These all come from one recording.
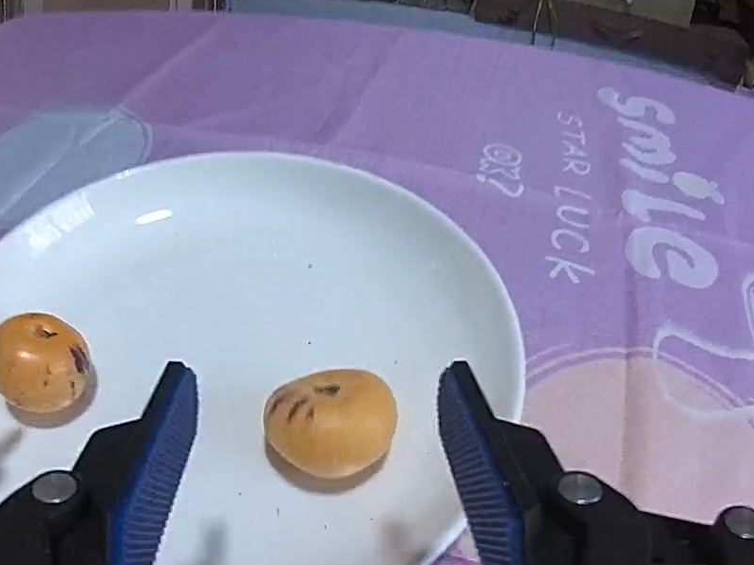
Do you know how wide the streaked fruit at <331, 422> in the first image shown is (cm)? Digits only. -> 5
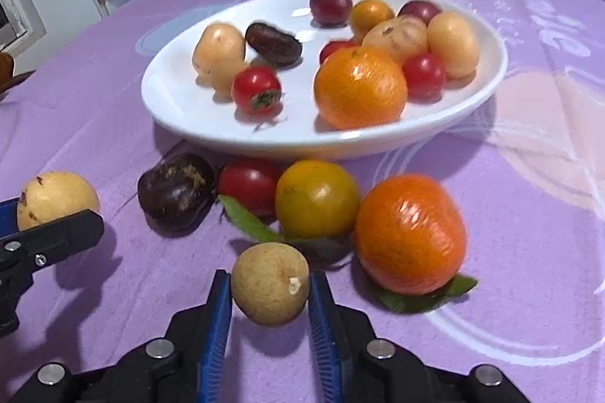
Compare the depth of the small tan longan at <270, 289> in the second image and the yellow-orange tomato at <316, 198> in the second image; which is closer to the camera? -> small tan longan
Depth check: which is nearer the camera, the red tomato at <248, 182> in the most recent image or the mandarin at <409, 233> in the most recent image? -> mandarin
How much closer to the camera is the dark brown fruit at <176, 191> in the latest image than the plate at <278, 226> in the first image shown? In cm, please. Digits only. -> 13
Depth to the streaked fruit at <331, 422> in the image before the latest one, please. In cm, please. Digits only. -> 19
